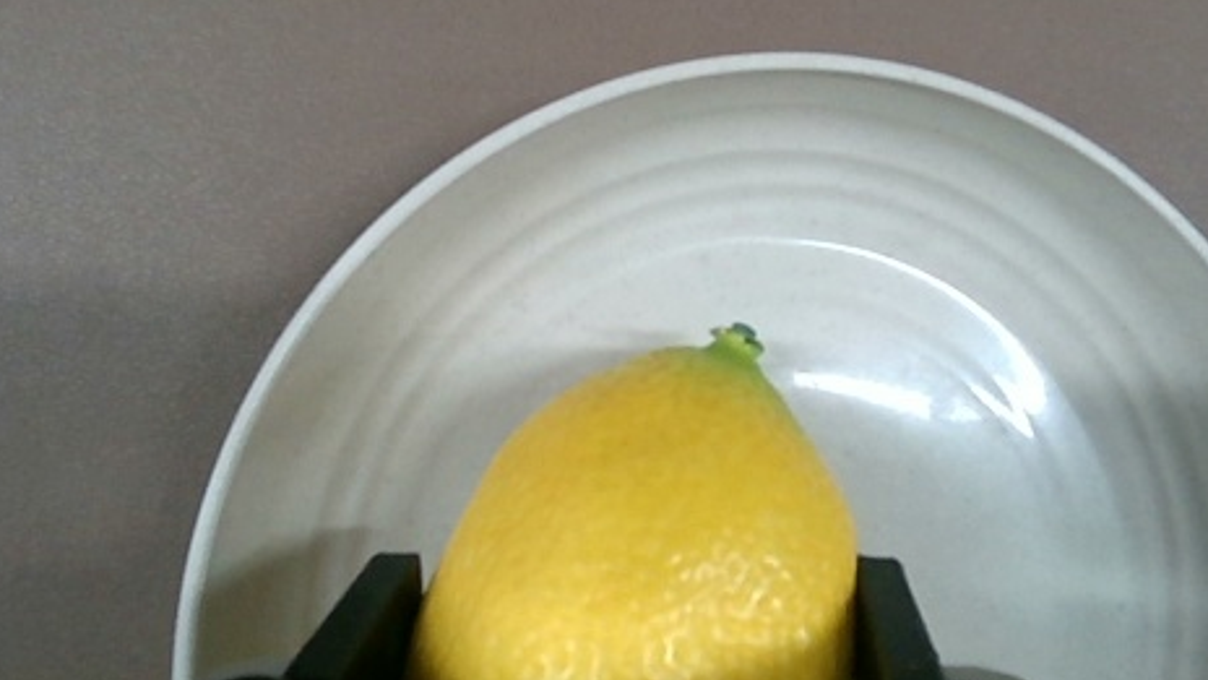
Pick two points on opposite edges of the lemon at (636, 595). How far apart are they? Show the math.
Actual span ≈ 5.7 cm
Endpoints: (428, 595), (852, 595)
Span in the image = 852 - 428 = 424 px
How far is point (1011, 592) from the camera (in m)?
0.187
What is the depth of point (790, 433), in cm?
15.0
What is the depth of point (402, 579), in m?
0.147
